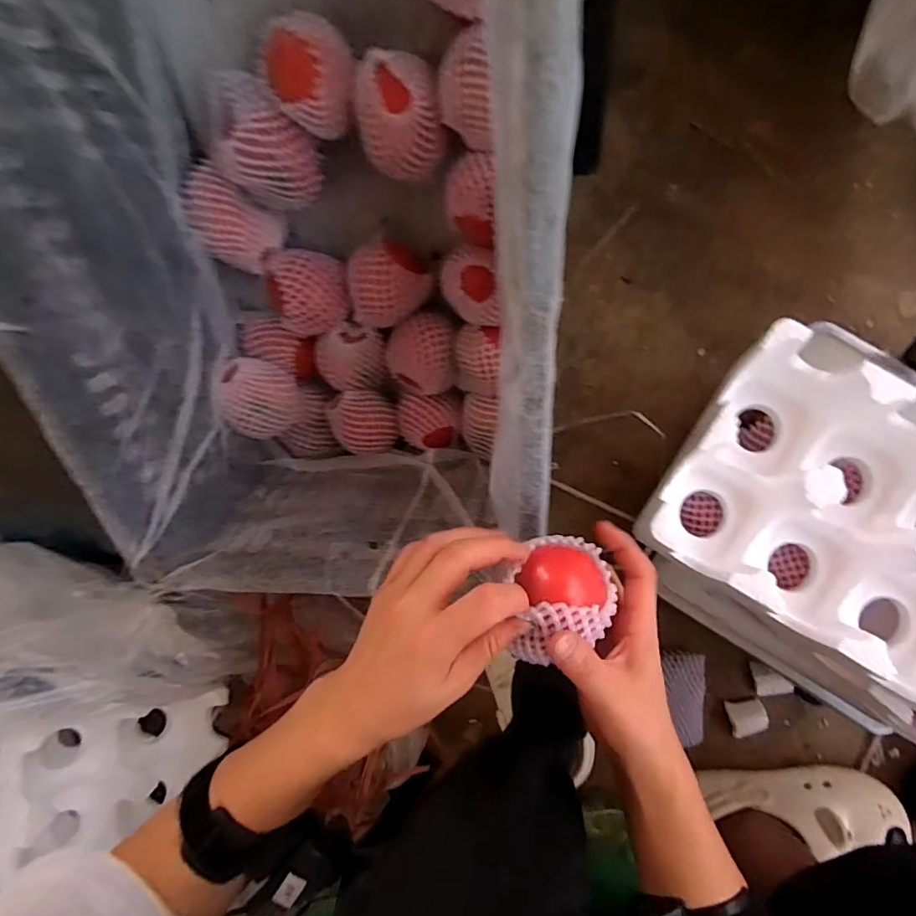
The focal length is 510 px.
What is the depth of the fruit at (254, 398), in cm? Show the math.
Opposite edges: (215, 398), (303, 398)
Physical size ≈ 8.9 cm
Size in pixels = 303 - 215 = 88 px
Distance = focal length × physical size / size in pixels = 510 × 8.9 / 88 = 51.6 cm
